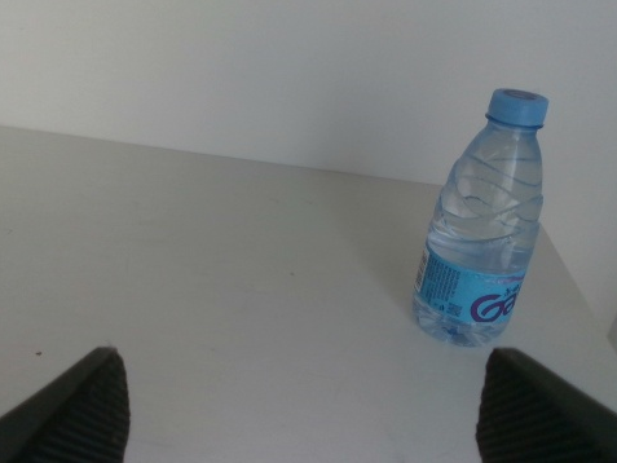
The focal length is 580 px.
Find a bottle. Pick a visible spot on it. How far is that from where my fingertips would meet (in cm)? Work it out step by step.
Where the fingertips would meet: at (304, 390), depth: about 11.9 cm
Bottle: at (481, 236), depth: about 34.8 cm
Ahead = object depth - fingertip depth = 34.8 - 11.9 = 22.9 cm
Right of the fingertips: about 11.9 cm
Down from the fingertips: about -3.0 cm
Straight-line distance = sqrt(ahead^2 + right^2 + down^2) = sqrt(22.9^2 + 11.9^2 + (-3.0)^2) = 26.0 cm
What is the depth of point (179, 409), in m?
0.318
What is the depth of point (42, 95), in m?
0.641
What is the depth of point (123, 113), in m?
0.640
